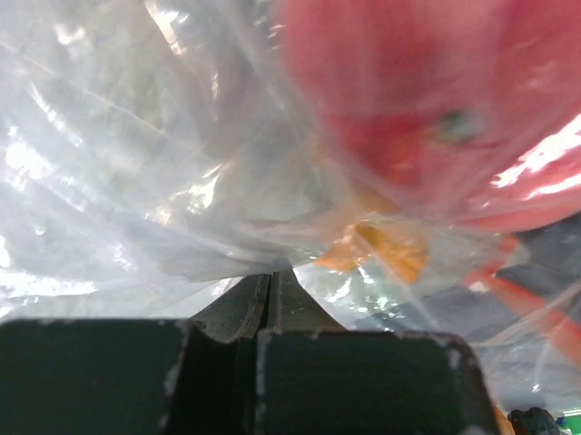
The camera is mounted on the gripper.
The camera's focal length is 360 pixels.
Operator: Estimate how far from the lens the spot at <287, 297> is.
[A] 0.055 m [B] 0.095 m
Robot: [B]
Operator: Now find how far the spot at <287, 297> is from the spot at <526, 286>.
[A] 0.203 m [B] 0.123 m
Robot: [A]
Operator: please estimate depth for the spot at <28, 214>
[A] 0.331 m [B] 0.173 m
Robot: [B]
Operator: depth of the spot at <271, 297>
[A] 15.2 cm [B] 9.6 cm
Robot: [B]
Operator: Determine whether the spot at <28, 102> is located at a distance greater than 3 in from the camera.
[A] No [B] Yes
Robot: [B]
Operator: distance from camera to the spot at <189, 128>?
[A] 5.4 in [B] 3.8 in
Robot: [A]
